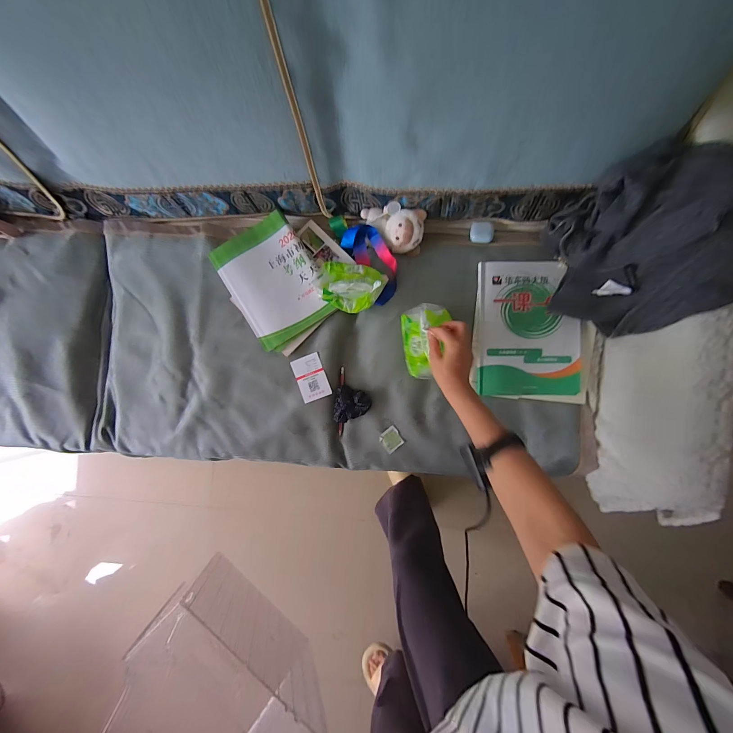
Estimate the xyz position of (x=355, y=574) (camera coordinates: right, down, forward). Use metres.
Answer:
(-0.047, 0.876, 1.309)

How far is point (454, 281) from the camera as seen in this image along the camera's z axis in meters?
0.680

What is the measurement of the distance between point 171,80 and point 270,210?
25.7 centimetres

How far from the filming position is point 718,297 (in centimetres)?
50.1

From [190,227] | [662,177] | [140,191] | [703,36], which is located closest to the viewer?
[703,36]

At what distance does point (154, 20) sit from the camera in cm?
42.0

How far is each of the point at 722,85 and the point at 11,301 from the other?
1.481 m

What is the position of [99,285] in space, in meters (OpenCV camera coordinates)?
(-0.665, -0.202, 0.773)

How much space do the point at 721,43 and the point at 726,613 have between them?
1743mm

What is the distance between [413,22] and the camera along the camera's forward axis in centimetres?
39.9

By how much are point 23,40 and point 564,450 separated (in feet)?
3.810

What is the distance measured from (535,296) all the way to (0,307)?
1.250m

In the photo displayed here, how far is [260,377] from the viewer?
0.723 meters

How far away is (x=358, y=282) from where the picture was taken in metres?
0.651

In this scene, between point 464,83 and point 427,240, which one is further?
point 427,240

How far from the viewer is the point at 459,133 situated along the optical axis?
19.78 inches

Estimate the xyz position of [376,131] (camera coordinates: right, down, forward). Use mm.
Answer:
(17, -401, 530)

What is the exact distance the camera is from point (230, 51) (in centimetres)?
43.8

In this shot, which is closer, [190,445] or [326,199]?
[326,199]

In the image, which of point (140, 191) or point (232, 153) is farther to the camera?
point (140, 191)

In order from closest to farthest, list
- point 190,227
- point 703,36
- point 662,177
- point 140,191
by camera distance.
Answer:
point 703,36, point 662,177, point 140,191, point 190,227

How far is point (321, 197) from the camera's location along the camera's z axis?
0.659 m

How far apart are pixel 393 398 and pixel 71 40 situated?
30.26 inches
